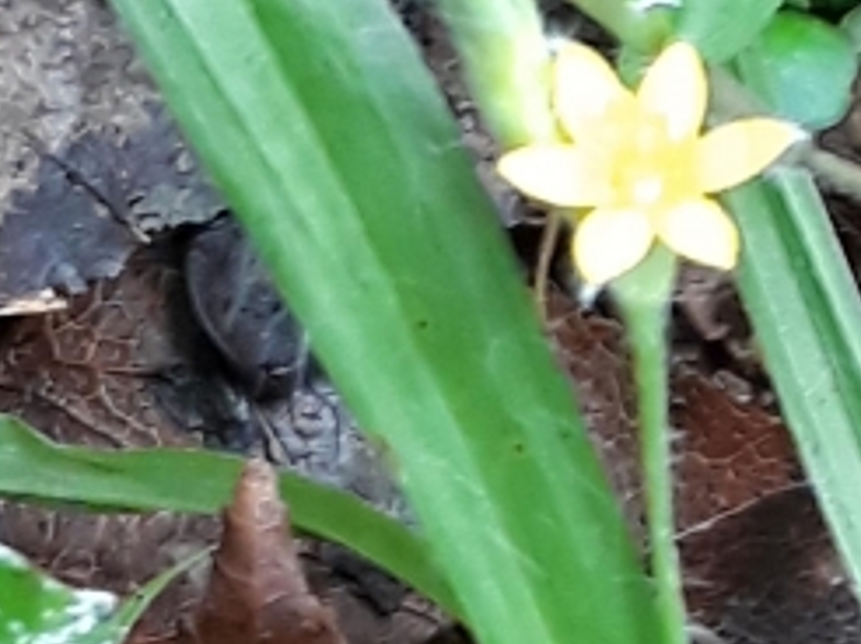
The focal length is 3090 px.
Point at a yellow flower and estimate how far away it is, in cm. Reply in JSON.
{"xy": [642, 162], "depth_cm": 19.3}
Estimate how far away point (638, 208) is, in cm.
19.2
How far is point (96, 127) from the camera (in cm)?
23.6
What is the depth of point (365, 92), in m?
0.204
